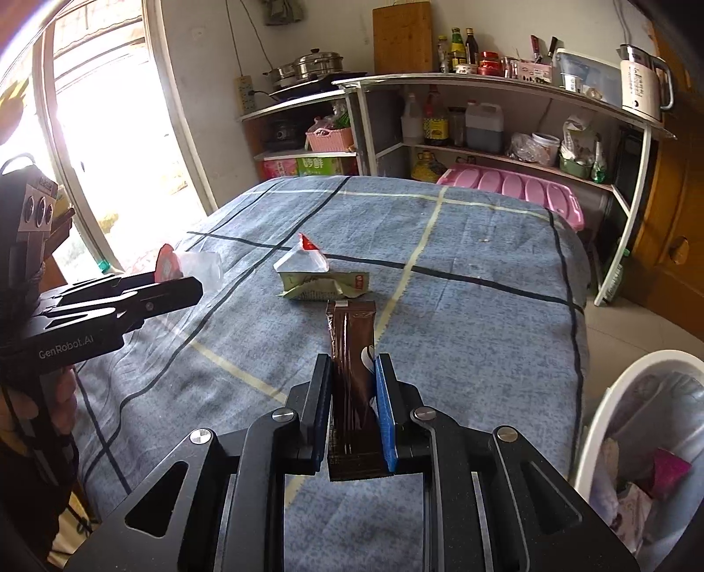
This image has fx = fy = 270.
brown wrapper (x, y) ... (x=352, y=347)
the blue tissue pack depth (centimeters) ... no blue tissue pack visible
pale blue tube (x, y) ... not in view
